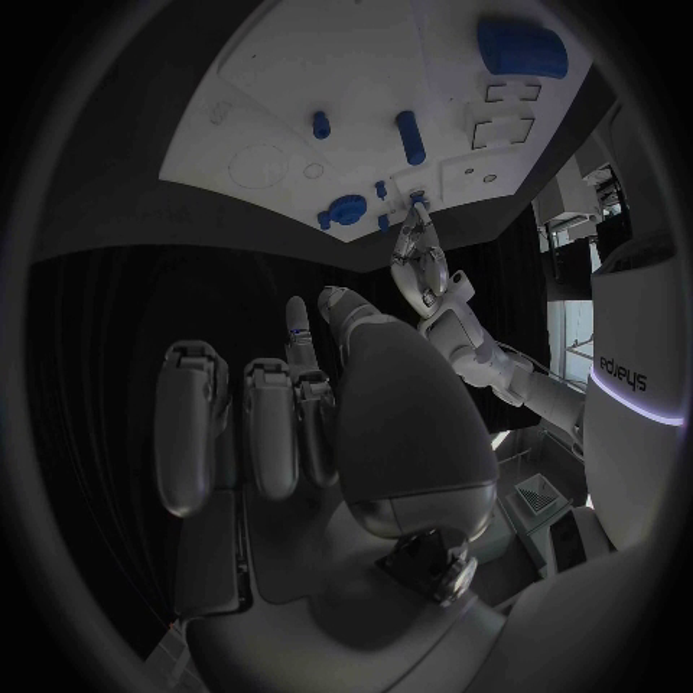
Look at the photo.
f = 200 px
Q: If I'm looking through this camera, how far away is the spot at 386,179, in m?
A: Estimated at 0.23 m.
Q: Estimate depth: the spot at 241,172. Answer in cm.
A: Around 15 cm.
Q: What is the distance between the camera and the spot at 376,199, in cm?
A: I'd say 28 cm.
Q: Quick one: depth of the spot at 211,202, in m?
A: 0.18 m from the camera.
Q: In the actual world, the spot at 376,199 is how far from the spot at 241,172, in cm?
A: Somewhere around 21 cm.
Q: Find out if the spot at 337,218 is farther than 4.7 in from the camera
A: yep
